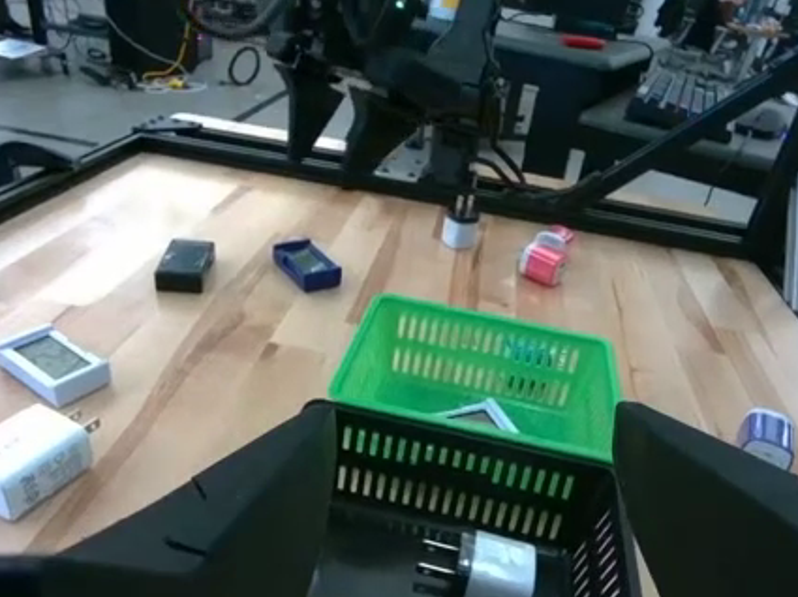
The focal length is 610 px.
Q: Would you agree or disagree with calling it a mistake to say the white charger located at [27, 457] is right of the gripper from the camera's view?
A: agree
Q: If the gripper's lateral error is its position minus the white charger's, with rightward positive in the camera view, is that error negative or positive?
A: positive
